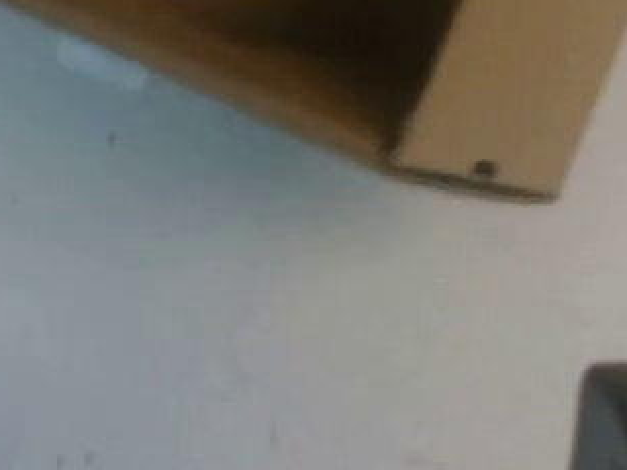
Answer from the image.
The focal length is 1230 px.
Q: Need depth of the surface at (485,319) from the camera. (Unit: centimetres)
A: It's 42.1 cm away.
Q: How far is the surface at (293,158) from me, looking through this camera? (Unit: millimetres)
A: 460 mm or so.
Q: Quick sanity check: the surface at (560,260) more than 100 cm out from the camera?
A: No.
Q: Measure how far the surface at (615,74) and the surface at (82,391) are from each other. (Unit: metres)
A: approx 0.220 m
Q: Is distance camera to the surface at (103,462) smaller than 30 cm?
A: No.
